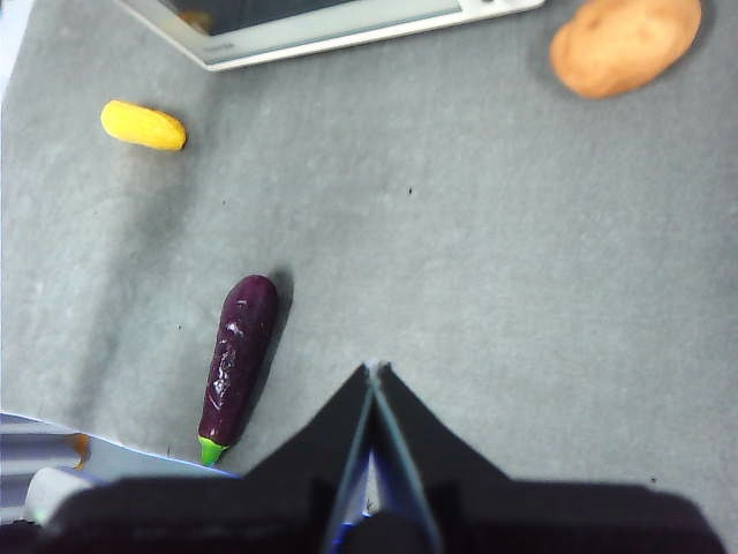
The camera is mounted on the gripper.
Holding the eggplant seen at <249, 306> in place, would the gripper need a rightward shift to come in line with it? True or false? false
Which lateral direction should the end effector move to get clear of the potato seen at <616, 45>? left
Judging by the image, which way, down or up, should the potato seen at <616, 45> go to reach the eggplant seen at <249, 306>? down
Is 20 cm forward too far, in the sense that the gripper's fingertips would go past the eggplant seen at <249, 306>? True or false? false
